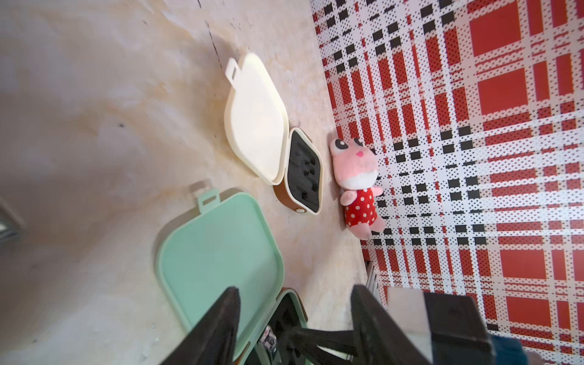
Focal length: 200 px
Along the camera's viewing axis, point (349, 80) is 541mm out.
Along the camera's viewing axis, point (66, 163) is 107mm out.
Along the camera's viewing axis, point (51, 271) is 98mm out.
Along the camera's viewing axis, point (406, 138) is 511mm out.
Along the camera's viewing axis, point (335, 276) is 382mm out.
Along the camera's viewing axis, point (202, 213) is 168mm out.
